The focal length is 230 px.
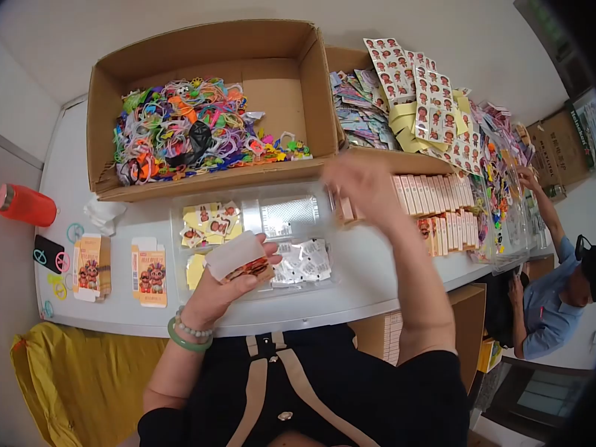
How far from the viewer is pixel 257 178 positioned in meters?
0.346

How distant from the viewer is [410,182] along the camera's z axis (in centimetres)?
47.4

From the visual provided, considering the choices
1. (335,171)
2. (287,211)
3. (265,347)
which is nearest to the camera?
(335,171)

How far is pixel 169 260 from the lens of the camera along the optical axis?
40.8 cm

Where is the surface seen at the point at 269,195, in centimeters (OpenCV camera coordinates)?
(-6.0, -5.9, 47.3)

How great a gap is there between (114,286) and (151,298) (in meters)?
0.102

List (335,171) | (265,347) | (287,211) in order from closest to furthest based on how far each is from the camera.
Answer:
(335,171) < (265,347) < (287,211)

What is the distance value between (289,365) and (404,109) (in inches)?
20.90

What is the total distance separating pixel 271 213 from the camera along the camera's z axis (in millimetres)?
467

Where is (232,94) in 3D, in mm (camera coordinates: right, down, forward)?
(-133, -278, 419)

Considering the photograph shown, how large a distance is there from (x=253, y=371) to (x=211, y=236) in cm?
25.9

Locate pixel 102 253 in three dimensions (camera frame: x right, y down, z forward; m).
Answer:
(-0.403, 0.062, 0.343)

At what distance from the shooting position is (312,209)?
489mm

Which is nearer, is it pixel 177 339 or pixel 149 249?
pixel 177 339

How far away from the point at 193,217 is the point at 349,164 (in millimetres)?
310

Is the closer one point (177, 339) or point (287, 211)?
point (177, 339)

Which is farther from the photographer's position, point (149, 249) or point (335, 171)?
point (149, 249)

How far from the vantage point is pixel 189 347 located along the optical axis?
0.283 meters

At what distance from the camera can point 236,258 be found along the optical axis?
255 mm

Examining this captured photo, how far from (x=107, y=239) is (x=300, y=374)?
471mm

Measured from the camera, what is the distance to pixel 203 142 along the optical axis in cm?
35.5

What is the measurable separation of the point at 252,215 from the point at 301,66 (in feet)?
1.161

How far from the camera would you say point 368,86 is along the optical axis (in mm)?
484
